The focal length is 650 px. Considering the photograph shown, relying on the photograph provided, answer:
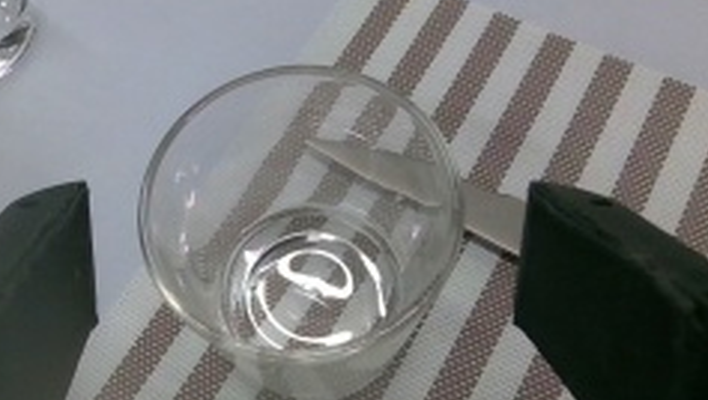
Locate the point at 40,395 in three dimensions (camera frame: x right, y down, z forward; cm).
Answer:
(-3.9, 2.4, 7.6)

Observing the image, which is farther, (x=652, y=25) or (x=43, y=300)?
(x=652, y=25)

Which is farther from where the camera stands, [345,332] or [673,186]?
[673,186]

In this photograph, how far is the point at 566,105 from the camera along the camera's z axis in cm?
25.9

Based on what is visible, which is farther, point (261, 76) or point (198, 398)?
point (198, 398)

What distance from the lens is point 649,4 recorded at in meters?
0.28

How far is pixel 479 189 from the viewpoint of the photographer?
23.9cm

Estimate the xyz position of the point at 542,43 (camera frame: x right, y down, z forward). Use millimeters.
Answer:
(73, -63, 272)

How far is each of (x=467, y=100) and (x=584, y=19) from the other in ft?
0.20

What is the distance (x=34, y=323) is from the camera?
73 millimetres

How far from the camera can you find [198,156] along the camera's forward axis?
163 mm

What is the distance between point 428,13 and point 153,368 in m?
0.18

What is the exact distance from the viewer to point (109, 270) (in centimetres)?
22.6

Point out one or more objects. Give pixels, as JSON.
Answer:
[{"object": "glass", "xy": [303, 231]}]

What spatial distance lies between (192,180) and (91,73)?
0.13 meters

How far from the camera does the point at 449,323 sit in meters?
0.22

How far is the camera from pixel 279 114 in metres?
0.17

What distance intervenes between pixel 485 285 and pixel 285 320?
0.07 metres
